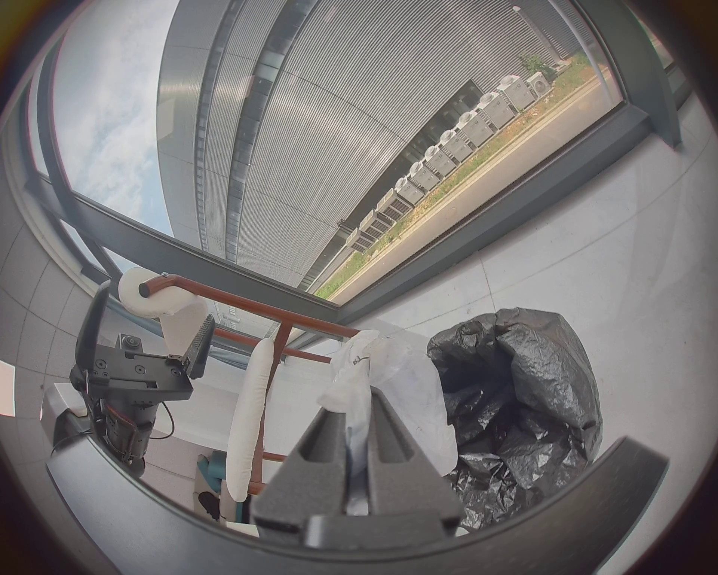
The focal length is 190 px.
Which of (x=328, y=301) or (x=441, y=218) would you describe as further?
(x=328, y=301)

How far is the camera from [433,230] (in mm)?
571

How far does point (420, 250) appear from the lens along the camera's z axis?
0.649 m

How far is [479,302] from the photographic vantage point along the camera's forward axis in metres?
0.437

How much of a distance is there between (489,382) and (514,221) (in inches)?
15.77

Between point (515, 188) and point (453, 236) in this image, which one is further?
point (453, 236)

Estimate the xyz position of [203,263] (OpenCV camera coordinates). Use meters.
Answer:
(-0.694, -0.110, 0.727)

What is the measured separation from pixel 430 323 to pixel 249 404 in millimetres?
504

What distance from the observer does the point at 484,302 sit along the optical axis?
0.427 m

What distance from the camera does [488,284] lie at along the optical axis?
43.4 centimetres

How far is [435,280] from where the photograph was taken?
60.8 cm

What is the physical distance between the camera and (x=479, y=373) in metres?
0.205

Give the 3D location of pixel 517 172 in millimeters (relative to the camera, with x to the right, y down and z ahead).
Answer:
(398, -287, 351)

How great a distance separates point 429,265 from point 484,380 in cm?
42.7

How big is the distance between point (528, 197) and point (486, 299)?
271 mm

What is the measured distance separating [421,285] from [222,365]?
119.53 inches

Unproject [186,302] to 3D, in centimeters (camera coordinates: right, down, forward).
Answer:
(-35.0, 3.0, 31.5)

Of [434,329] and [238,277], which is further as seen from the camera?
[238,277]

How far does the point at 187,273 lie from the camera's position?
2.263ft

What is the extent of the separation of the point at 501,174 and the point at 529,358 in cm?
46.4

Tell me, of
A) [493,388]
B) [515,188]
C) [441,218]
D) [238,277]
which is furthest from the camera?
[238,277]

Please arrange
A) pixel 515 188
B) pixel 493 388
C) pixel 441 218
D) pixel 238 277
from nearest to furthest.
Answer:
pixel 493 388 → pixel 515 188 → pixel 441 218 → pixel 238 277

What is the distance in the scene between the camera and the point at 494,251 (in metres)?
0.445
